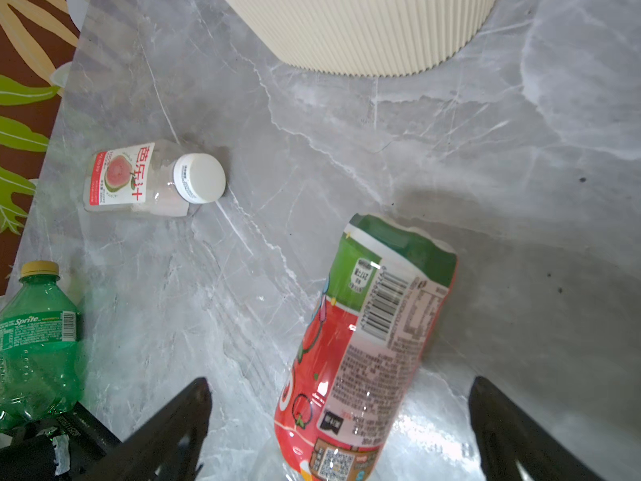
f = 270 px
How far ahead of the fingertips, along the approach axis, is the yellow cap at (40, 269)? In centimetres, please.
19.7 cm
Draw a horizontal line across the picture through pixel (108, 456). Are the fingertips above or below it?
above
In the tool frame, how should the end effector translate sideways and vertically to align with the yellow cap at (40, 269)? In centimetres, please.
left: 34.2 cm, then down: 7.8 cm
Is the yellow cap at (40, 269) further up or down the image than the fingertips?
up
